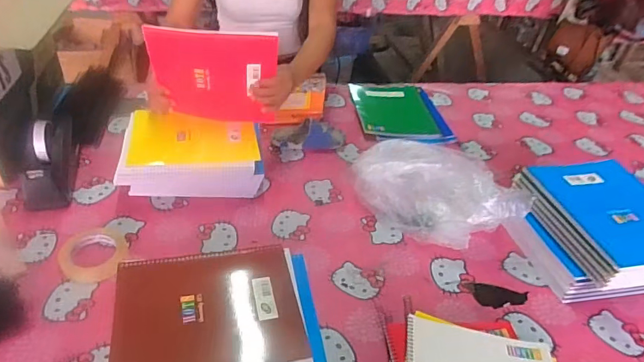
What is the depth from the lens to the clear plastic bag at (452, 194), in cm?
86.4
